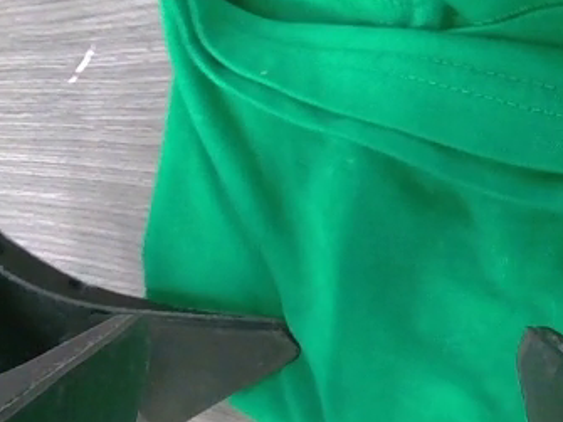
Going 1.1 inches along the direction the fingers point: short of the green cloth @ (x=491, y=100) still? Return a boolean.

True

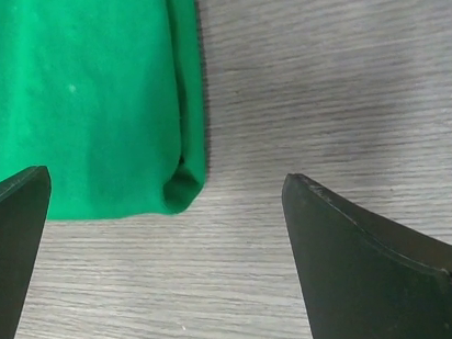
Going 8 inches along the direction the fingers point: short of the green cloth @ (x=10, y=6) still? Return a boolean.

False

